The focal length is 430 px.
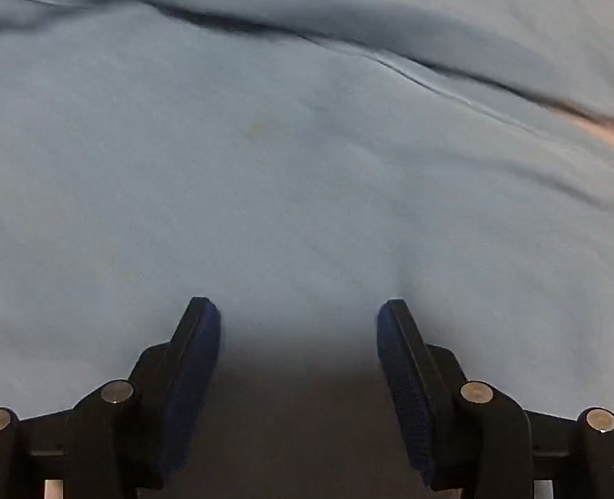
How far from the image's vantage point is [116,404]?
73mm

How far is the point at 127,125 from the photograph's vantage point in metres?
0.145

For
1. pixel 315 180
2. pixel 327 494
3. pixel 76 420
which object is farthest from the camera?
pixel 315 180

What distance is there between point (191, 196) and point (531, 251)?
117 millimetres

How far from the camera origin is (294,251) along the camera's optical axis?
131mm

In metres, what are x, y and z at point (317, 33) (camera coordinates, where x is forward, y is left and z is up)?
(0.177, -0.005, 0.097)

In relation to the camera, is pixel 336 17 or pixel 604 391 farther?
pixel 336 17

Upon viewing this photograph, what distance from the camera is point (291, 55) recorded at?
0.544 ft

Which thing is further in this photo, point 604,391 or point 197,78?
point 197,78

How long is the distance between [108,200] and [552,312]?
152 mm

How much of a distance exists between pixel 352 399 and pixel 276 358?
24 mm

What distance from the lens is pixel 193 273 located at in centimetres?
12.5

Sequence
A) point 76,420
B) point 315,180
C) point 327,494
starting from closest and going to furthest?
point 76,420, point 327,494, point 315,180

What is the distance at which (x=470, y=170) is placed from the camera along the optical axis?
147mm

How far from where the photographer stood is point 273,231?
13.4 cm

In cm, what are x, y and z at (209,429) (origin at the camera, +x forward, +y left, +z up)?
(10.8, 2.6, -4.9)

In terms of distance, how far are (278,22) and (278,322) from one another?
137mm

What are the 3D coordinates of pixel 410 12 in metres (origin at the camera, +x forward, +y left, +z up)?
(0.175, -0.049, 0.109)

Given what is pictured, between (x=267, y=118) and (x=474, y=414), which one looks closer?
(x=474, y=414)

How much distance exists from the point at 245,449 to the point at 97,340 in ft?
0.169

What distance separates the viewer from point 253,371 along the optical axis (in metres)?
0.116

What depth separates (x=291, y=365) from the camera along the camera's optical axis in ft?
0.385

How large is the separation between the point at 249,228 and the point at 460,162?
7.9cm
